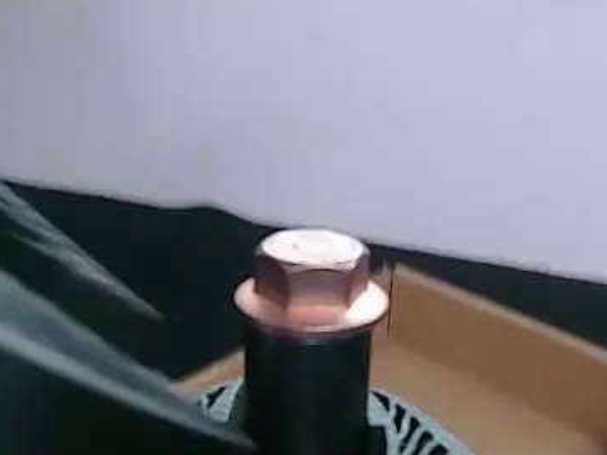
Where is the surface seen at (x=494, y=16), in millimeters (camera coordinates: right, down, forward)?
(106, -117, 431)

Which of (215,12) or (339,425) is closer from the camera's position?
(339,425)

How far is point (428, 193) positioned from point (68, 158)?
0.291 m

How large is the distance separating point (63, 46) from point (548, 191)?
1.157 feet

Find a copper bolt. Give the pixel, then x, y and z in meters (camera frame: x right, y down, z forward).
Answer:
[310,281], at (0.001, 0.008, 0.109)

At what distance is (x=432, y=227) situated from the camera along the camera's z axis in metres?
0.501

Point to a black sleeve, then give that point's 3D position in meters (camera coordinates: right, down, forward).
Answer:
(303, 452), at (0.000, 0.035, 0.116)

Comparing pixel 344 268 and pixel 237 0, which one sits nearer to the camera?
pixel 344 268

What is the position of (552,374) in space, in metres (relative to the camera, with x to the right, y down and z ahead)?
(0.113, 0.067, 0.342)

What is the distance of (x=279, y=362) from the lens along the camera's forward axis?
0.366ft

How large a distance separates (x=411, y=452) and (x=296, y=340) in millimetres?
24

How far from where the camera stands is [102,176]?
0.606m

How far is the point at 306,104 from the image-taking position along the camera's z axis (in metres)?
0.506

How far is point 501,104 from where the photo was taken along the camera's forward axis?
447 millimetres

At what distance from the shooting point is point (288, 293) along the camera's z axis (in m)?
0.110

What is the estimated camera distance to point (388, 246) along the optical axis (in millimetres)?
528

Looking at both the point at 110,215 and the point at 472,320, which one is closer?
the point at 472,320

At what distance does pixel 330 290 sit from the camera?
110 millimetres
